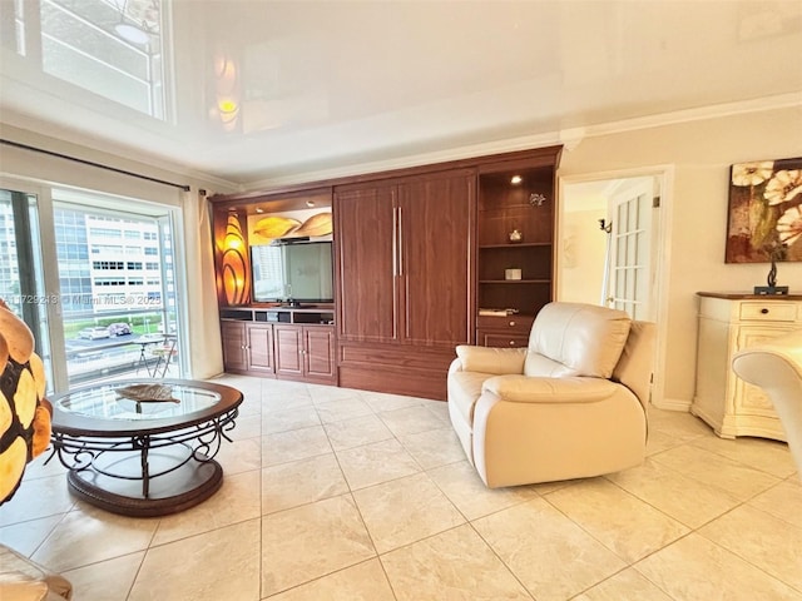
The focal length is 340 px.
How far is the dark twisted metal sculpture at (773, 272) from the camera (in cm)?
231.7
